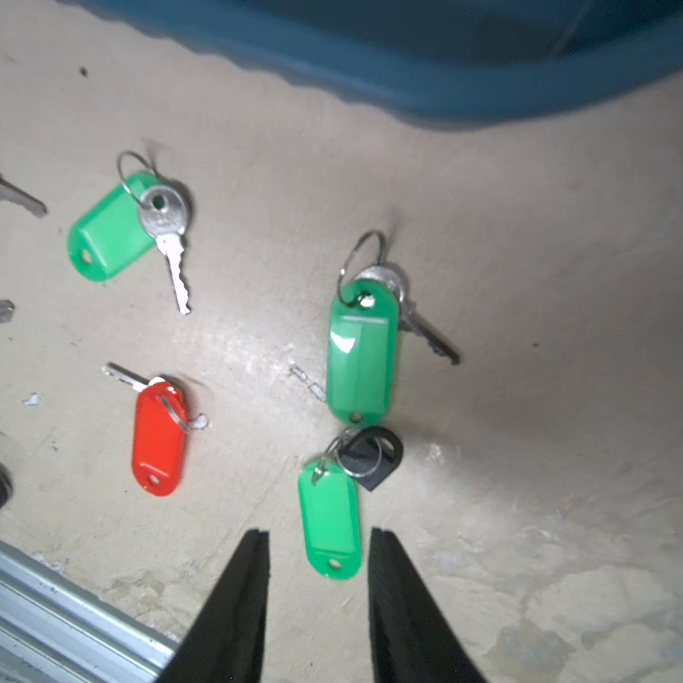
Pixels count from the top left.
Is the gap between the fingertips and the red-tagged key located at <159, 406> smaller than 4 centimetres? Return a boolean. False
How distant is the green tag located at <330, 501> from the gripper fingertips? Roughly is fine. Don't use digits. Five centimetres
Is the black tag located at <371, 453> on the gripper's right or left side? Right
